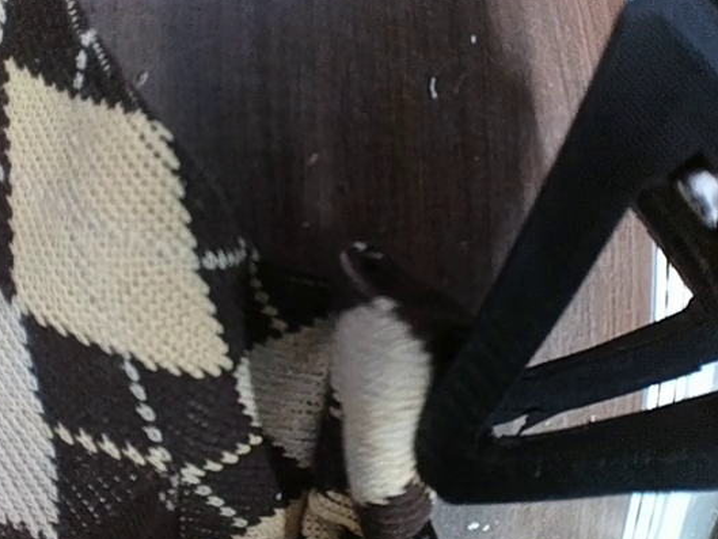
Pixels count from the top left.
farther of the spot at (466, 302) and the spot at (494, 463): the spot at (466, 302)
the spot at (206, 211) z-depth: 6.5 cm
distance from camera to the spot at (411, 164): 10.2 cm
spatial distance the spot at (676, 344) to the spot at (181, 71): 11.3 cm
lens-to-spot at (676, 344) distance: 8.2 cm
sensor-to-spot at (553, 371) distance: 9.5 cm
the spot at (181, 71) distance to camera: 7.3 cm
